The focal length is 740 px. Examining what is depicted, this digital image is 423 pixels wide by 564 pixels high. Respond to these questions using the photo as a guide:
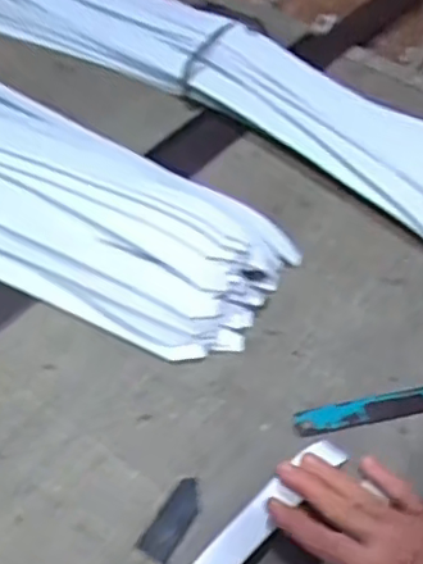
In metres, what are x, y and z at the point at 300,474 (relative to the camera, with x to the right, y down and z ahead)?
(0.065, 0.141, 0.529)

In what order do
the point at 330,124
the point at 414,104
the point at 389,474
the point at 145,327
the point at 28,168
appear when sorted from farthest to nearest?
the point at 414,104 → the point at 330,124 → the point at 28,168 → the point at 145,327 → the point at 389,474

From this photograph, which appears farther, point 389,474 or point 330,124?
point 330,124

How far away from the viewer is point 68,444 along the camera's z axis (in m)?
0.579

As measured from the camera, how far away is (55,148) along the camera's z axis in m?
0.735

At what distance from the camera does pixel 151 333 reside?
24.92 inches

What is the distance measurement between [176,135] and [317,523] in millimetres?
534

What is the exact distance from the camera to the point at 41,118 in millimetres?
822

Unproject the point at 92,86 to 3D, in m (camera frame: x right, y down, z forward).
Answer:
(-0.141, -0.233, 0.921)

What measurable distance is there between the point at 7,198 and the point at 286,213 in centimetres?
27.7

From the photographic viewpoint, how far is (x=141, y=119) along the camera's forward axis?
2.980 feet

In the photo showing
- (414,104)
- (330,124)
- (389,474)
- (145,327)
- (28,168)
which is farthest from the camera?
(414,104)

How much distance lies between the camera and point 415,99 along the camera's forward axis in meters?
0.890

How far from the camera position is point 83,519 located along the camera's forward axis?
0.536 m

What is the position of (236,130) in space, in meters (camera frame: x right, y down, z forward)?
(0.028, -0.167, 0.836)

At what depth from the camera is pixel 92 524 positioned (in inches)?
21.03

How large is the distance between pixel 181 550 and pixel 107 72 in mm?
601

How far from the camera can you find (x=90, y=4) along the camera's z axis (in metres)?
0.966

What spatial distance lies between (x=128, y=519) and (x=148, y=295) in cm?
18.8

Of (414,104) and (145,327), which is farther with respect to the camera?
(414,104)

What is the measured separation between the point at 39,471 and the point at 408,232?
41.1 cm

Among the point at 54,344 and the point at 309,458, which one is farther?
the point at 54,344

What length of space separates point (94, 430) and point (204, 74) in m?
0.458
